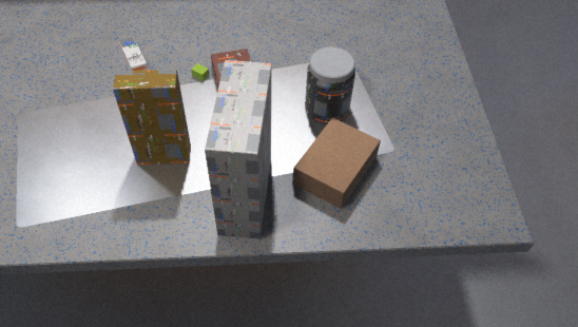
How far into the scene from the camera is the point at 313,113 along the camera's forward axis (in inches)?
38.74

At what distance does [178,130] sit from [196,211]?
131 mm

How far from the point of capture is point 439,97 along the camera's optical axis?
1041mm

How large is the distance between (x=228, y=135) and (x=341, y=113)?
13.07 inches

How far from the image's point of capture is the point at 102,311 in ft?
5.728

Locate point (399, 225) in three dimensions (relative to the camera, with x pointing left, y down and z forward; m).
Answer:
(-0.172, 0.097, 0.870)

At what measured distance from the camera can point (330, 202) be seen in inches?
34.88

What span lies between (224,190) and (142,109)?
0.619 feet

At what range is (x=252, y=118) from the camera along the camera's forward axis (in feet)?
2.349

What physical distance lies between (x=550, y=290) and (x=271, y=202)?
52.92 inches

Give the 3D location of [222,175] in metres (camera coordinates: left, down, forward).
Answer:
(0.088, 0.016, 0.723)

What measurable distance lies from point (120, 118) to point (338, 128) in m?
0.388

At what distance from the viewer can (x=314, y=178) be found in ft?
2.838

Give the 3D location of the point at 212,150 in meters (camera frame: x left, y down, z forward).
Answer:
(0.094, -0.016, 0.683)

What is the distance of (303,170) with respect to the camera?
34.38 inches

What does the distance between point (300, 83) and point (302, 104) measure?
54mm

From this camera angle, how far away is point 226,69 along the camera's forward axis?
771mm

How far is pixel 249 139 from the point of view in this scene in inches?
27.34
